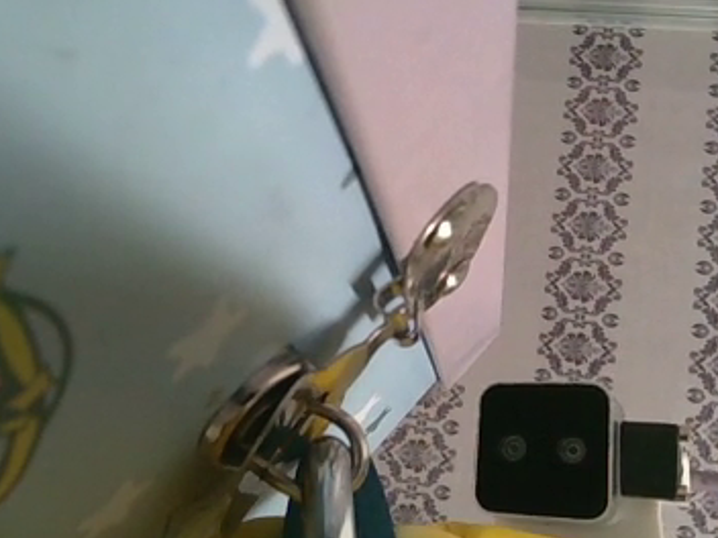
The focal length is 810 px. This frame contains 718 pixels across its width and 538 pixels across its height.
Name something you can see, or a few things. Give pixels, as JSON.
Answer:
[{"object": "small silver key", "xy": [449, 237]}]

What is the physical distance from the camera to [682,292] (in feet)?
2.445

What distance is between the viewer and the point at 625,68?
812mm

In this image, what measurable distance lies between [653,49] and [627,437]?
2.169 ft

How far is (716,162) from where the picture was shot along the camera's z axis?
771 millimetres

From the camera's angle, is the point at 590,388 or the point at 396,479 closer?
the point at 590,388

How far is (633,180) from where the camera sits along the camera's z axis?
781 mm

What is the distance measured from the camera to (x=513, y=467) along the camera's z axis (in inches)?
9.76

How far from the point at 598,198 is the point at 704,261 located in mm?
113

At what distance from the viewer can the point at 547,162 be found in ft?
2.628

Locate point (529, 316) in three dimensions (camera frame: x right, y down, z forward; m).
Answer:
(0.161, 0.045, 0.763)

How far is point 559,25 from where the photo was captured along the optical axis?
83.6cm

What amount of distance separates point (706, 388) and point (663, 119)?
263mm

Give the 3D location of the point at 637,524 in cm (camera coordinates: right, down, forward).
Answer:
(8.3, 7.6, 23.9)

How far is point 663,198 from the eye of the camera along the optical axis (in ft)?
2.530

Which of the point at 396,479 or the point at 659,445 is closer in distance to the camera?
the point at 659,445

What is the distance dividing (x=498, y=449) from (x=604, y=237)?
1.841ft
